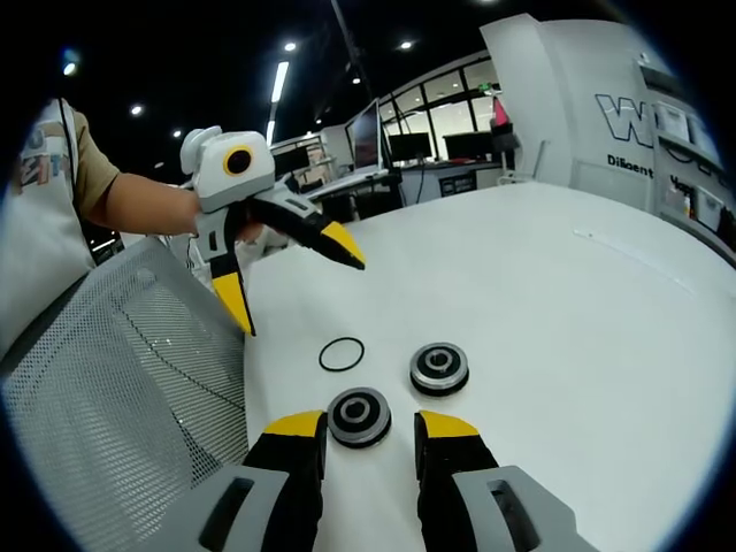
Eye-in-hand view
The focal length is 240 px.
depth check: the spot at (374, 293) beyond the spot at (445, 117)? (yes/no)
No.
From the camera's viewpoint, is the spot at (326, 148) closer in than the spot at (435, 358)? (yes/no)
No.
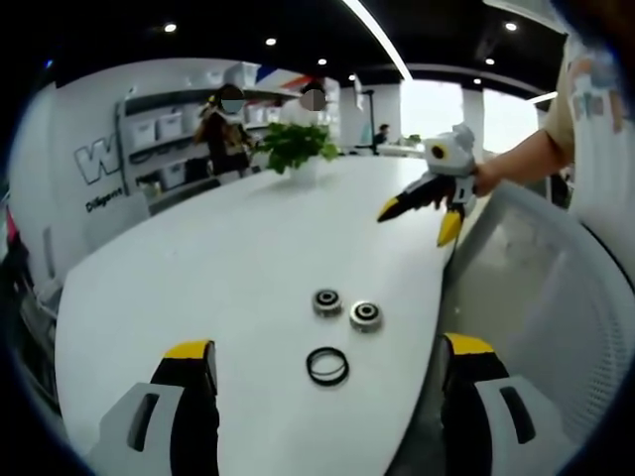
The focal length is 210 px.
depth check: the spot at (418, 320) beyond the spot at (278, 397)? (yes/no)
Yes.
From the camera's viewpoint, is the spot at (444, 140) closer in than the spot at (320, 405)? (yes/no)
No.
